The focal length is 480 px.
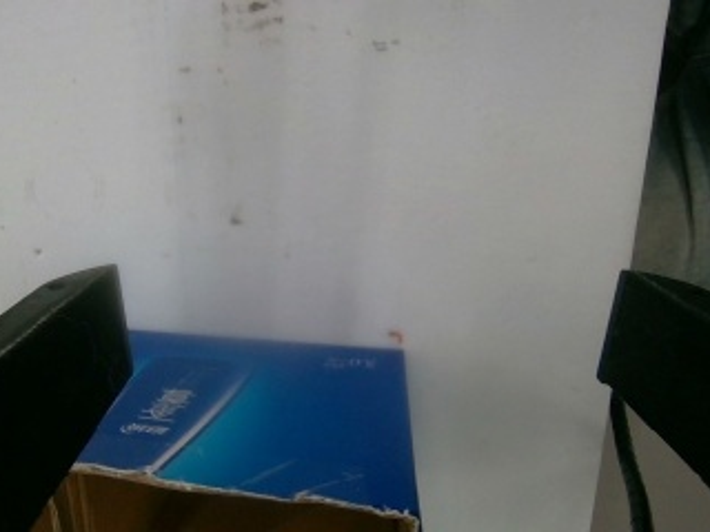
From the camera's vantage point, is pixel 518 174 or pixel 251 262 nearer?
pixel 518 174

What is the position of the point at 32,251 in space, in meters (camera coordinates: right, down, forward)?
(-0.240, -0.011, 0.338)

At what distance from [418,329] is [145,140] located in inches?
8.93

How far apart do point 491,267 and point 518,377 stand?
8.1 centimetres

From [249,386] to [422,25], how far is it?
9.36 inches

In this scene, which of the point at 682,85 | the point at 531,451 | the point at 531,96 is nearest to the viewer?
the point at 531,96

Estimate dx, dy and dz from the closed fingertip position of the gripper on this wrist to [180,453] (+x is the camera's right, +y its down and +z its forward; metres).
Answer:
(-0.075, 0.073, 0.088)

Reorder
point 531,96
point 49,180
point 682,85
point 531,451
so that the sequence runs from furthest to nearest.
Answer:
point 682,85, point 531,451, point 49,180, point 531,96

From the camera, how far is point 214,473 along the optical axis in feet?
0.62

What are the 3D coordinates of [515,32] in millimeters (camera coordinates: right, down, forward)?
(95, -139, 294)

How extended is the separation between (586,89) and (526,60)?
40 mm

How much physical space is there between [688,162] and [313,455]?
40.1 centimetres

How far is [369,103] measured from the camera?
1.001ft

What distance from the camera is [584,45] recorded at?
294 mm

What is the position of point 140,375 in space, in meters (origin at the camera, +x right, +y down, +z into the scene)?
(-0.127, 0.065, 0.275)

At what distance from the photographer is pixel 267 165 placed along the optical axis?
1.037ft

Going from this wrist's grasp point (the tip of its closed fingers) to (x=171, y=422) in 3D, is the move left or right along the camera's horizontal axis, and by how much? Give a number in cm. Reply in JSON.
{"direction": "left", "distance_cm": 8.9}

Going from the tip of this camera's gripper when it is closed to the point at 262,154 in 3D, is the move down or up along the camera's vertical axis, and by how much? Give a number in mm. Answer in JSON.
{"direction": "up", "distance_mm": 82}

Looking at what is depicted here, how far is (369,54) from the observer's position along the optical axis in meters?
0.30

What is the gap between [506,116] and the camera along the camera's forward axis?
30.4 centimetres

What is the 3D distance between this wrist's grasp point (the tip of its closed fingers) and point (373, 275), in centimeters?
21.6

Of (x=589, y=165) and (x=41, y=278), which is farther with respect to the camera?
(x=41, y=278)

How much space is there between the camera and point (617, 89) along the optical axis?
0.30 metres

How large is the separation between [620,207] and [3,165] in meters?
0.42

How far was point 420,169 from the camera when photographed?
1.026 ft

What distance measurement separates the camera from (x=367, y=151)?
31.2cm

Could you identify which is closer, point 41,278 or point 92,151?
point 92,151
